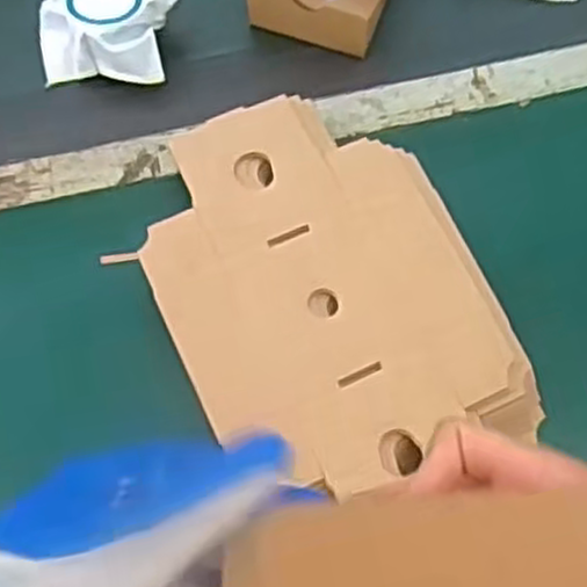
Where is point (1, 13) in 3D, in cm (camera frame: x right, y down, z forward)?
(-23.2, -22.3, 71.3)

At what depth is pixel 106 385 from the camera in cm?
56.3

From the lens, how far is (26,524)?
0.299 meters

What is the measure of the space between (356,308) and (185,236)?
12.5 cm

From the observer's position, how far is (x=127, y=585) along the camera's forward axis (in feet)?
0.935

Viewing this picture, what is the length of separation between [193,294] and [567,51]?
356 millimetres

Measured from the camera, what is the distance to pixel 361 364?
0.559 meters

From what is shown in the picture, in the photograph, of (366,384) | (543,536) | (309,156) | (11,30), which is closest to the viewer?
(543,536)

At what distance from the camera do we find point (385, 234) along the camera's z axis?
0.591 meters

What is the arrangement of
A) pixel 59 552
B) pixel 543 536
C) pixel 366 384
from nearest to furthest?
pixel 543 536
pixel 59 552
pixel 366 384

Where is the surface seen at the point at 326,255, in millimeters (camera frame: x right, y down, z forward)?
(22, -25, 589)

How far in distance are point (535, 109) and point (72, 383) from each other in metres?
0.393

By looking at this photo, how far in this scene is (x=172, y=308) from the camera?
575 mm

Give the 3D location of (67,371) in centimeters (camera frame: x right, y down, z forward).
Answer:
(-14.3, 5.0, 57.0)

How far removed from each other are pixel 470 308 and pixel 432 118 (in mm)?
166

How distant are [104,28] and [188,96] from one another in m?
0.085

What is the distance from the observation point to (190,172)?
2.019 feet

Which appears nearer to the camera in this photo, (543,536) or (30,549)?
(543,536)

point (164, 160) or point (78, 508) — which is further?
point (164, 160)

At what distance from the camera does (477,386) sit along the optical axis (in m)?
0.554

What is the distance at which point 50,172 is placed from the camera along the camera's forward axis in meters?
0.646

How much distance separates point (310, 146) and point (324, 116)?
52 mm

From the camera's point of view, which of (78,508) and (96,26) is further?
(96,26)
